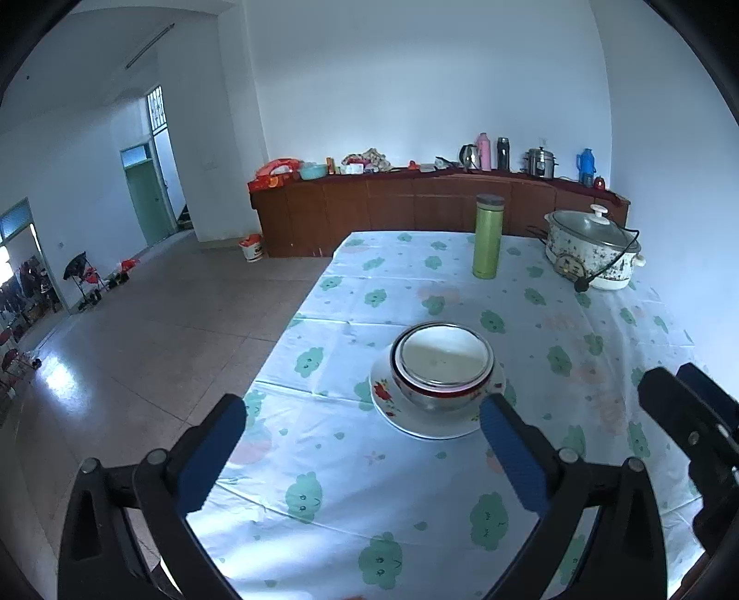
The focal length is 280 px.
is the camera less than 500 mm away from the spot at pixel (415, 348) yep
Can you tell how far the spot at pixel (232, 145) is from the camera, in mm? about 2650 mm
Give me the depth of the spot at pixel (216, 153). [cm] about 275.0 cm
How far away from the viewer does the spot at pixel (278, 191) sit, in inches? about 97.5 in
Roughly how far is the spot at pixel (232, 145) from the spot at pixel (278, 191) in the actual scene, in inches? about 43.6 in
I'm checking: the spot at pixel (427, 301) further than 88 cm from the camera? nope
